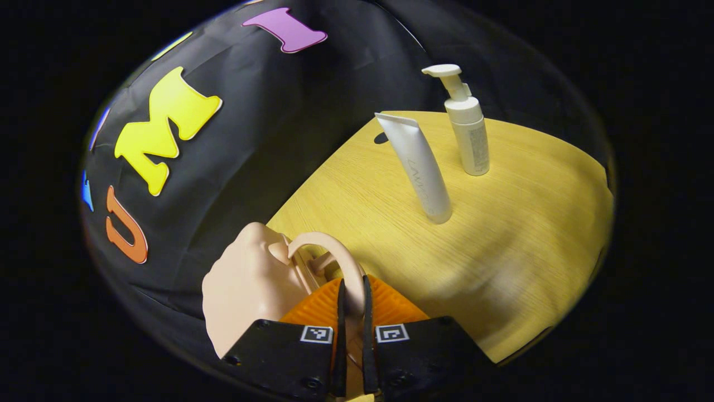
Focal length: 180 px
Give me the depth of the spot at pixel [463, 202].
20.5 centimetres.

Of the white pump bottle at [465, 126] and the pale pink suitcase at [251, 284], which is a longer way from the camera?
The white pump bottle.

Give me the range from the camera to the spot at pixel [353, 110].
48.3 centimetres.

Can you tell how far the spot at pixel [403, 241] is from the camera?
21.8 centimetres.

Depth of the spot at pixel [376, 304] from the viewer?
9.2 centimetres.

